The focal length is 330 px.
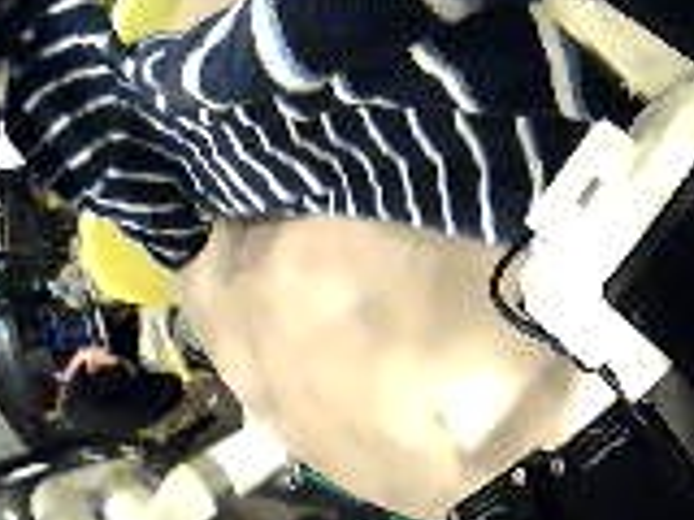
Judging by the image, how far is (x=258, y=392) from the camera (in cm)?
43.8

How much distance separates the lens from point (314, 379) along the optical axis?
35.1 centimetres

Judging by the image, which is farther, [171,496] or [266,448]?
[266,448]

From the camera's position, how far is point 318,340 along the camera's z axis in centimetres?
33.5

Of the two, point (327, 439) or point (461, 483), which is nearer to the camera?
point (461, 483)

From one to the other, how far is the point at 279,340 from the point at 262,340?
0.037m

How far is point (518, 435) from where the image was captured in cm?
21.0

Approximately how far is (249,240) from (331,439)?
253mm

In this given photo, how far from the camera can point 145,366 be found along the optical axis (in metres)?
1.425

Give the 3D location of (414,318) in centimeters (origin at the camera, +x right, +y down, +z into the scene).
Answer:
(5.4, 4.7, 25.7)

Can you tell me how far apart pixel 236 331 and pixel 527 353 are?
1.215ft

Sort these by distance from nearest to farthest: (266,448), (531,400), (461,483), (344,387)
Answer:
(531,400) < (461,483) < (344,387) < (266,448)

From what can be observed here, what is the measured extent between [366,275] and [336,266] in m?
0.034

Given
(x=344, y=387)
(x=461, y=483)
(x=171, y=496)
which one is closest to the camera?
(x=461, y=483)

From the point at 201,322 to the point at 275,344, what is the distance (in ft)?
0.639

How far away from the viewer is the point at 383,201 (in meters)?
0.246

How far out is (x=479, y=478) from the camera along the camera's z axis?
0.237 m

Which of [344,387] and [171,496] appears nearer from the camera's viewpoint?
[344,387]

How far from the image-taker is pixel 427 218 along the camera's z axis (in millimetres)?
225

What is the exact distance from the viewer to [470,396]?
23.3 centimetres

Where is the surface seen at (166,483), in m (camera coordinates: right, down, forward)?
(-0.291, 0.327, 0.408)

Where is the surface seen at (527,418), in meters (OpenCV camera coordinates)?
(0.132, 0.121, 0.204)

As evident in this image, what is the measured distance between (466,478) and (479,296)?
0.177 metres
